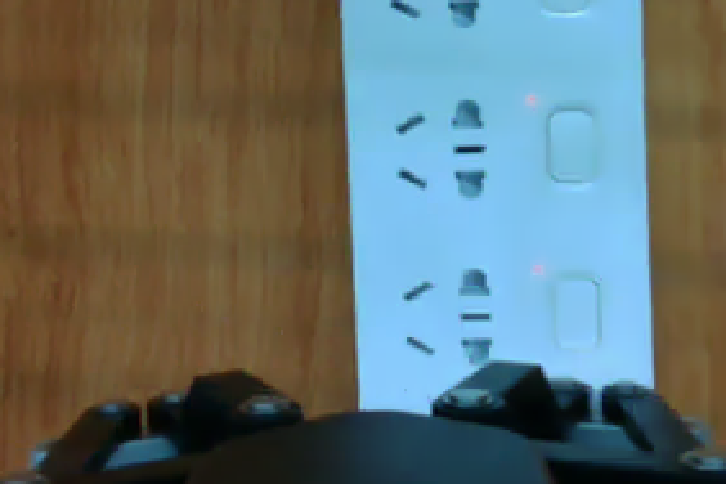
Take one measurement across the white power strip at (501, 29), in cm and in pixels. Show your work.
Physical size ≈ 7.2 cm
Endpoints: (344, 33), (640, 26)
Size in the image = sqrt((640 - 344)^2 + (33 - 26)^2) = 296 px
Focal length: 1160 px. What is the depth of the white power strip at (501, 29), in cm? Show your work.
Depth = focal length * physical size / size in the image = 1160 * 7.2 / 296 = 28.2 cm
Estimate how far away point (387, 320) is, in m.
0.288
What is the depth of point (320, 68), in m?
0.314
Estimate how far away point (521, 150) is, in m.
0.285
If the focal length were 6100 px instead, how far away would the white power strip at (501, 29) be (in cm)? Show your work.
Depth = focal length * physical size / size in the image = 6100 * 7.2 / 296 = 148.4 cm
